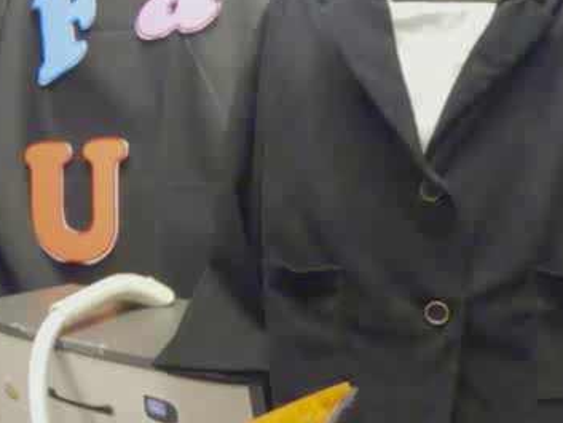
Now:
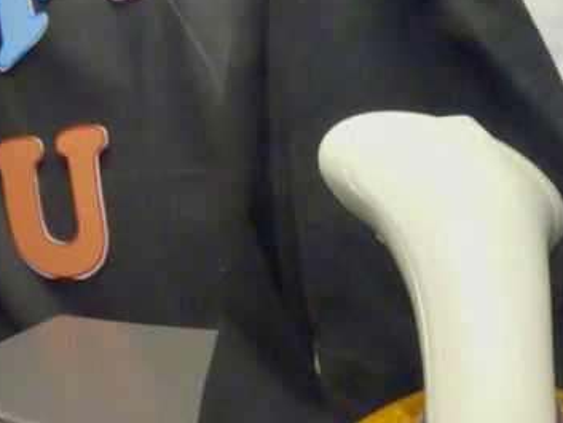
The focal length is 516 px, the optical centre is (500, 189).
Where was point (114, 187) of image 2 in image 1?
[128, 191]
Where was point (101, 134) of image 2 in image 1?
[123, 147]
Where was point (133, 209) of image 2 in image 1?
[141, 211]
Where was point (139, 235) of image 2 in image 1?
[144, 233]
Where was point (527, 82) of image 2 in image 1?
[392, 116]
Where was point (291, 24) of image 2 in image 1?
[272, 77]
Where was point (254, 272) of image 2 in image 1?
[233, 227]
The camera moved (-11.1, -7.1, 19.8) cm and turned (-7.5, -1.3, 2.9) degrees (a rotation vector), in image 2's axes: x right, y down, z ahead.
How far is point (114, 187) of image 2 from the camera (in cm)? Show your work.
Match in image 1: (128, 191)
Lens distortion: too large to triangulate
Depth ≈ 67.6 cm
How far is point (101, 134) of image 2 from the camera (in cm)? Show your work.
Match in image 1: (123, 147)
Lens distortion: too large to triangulate
Depth ≈ 65.9 cm
